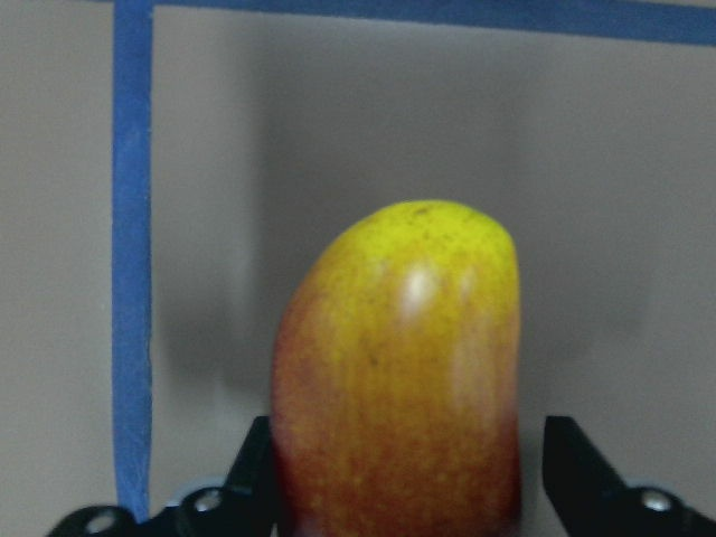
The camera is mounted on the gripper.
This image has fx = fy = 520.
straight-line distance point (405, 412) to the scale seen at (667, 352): Scale not visible
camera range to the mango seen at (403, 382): 118mm
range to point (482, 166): 161mm
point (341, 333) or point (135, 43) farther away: Point (135, 43)
